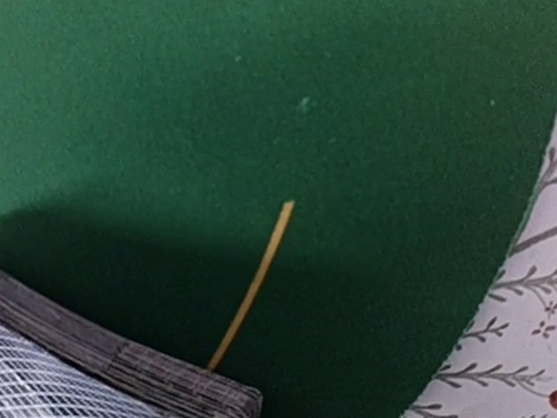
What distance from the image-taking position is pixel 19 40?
9.4 cm

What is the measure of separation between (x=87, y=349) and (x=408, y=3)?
8.9 cm

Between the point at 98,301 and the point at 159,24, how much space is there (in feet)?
0.207

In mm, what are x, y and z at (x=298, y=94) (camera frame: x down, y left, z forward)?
(-19, -3, 77)

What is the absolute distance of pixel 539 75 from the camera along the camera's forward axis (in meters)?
0.063

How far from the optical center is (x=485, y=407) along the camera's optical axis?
0.080 meters

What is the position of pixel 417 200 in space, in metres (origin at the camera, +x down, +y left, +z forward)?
(-0.002, -0.022, 0.074)

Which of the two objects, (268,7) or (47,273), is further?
(47,273)

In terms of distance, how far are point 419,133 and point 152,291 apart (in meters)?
0.063

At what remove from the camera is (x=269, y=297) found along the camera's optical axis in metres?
0.087

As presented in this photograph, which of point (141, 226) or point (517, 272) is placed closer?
point (517, 272)

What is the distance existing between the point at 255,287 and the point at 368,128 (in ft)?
0.119

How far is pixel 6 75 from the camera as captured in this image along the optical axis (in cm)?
9.8

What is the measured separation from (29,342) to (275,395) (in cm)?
5.4

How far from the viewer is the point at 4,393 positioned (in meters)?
0.093

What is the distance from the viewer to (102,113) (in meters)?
0.090

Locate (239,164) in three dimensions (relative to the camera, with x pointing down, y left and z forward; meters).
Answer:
(-0.008, 0.007, 0.083)

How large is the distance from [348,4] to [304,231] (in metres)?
0.039

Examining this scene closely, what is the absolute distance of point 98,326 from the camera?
9.7 centimetres

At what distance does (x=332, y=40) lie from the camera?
7.3 cm
